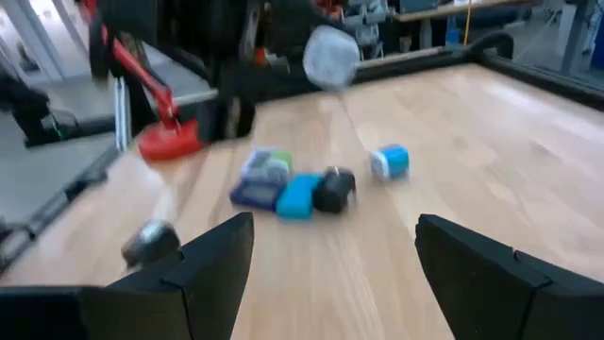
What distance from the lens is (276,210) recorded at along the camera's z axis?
31.7cm

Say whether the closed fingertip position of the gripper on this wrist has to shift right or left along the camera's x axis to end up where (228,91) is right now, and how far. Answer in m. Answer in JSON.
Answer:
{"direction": "left", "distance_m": 0.064}

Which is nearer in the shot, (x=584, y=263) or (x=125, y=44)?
(x=584, y=263)

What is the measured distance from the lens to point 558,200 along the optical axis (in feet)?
0.892

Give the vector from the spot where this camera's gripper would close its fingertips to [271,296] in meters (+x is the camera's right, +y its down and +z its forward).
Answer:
(-0.036, 0.078, 0.131)

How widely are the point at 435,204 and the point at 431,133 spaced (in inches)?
6.14

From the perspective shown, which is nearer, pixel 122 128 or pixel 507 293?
pixel 507 293

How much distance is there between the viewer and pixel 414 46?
2.553m

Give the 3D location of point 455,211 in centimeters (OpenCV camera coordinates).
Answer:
(14.2, 3.5, 28.5)

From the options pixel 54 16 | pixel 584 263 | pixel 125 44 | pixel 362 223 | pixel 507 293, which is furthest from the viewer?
pixel 54 16

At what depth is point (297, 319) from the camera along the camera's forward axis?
0.719 feet

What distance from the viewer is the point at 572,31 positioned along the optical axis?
2.480 m

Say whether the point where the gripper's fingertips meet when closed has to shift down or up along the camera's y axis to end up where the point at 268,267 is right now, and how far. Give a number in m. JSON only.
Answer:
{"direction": "down", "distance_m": 0.063}

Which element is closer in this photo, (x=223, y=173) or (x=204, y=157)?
(x=223, y=173)

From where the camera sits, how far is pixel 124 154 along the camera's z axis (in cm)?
55.6

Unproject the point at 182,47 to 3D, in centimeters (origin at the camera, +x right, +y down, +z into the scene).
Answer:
(-8.4, -8.7, 21.2)

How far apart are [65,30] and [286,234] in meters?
5.848

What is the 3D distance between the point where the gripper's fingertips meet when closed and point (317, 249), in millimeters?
172

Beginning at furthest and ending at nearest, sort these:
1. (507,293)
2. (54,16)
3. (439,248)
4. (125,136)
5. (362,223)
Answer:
(54,16) > (125,136) > (362,223) > (439,248) > (507,293)

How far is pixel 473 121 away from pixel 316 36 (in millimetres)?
334

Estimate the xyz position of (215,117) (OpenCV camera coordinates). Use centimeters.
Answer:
(-6.7, -4.3, 23.4)

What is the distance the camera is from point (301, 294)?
0.237 meters

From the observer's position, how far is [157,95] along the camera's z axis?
51.9 centimetres

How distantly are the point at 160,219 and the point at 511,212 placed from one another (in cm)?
36.3

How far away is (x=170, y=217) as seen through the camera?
1.176ft

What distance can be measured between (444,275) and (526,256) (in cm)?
2.3

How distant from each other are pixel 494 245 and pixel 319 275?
0.187 m
